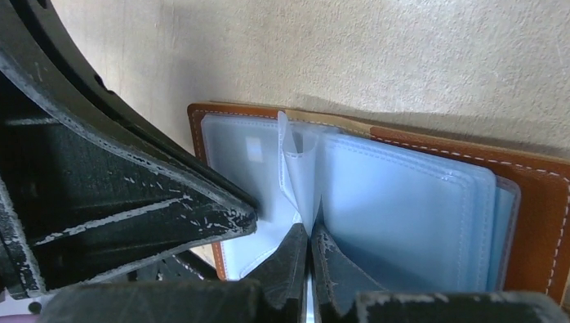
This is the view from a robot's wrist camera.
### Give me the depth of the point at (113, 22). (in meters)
0.208 meters

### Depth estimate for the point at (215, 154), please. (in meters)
0.171 meters

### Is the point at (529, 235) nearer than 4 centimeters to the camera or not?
no

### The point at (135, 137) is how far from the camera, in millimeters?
128 millimeters

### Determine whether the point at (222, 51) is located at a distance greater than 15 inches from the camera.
no

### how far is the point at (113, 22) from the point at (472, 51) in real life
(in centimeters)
19.3 centimeters

